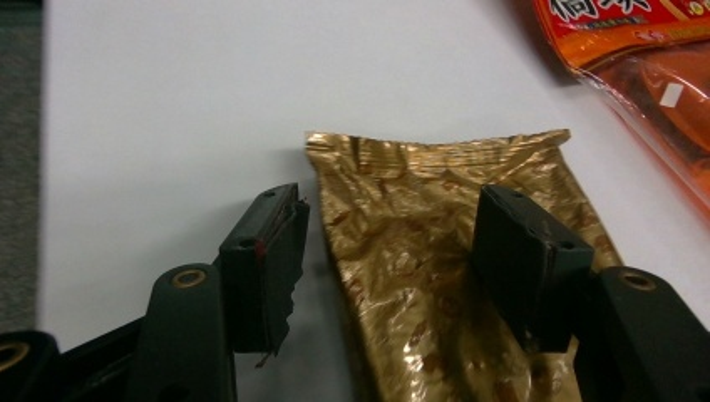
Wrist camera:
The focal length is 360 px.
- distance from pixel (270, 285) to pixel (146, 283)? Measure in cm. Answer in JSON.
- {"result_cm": 4.8}
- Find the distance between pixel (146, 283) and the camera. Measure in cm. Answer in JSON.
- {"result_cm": 9.8}
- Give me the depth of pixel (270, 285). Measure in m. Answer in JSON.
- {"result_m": 0.072}
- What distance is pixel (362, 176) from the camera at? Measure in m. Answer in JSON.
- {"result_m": 0.102}
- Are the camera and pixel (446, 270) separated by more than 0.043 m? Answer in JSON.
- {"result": true}
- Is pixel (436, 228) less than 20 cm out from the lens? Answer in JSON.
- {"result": true}
